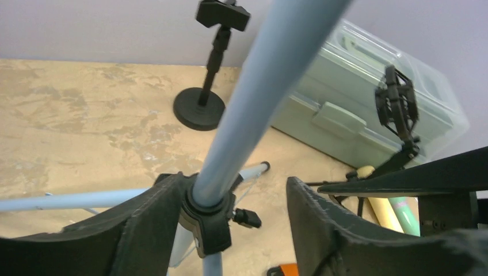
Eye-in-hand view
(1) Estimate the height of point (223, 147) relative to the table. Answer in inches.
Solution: 11.6 in.
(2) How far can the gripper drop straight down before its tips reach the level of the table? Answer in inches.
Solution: 10.2 in.
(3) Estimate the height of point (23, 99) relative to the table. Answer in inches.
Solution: 0.0 in.
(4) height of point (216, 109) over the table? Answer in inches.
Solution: 0.6 in.
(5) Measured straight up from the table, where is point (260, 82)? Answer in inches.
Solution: 13.1 in.
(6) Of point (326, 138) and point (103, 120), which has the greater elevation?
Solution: Point (326, 138).
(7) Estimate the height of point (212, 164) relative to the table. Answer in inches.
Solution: 10.9 in.
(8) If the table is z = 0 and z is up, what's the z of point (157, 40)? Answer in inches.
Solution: 2.1 in.
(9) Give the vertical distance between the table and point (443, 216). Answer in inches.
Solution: 10.9 in.
